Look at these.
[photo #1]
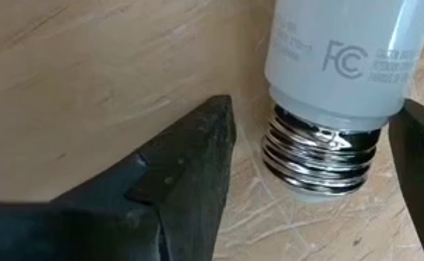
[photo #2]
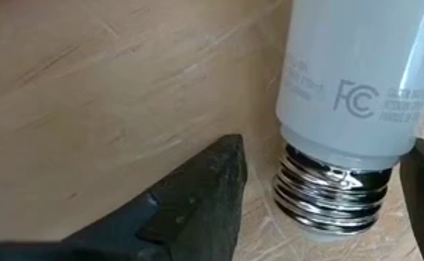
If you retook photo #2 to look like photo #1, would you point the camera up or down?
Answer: Down
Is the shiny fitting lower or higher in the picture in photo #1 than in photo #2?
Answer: Higher
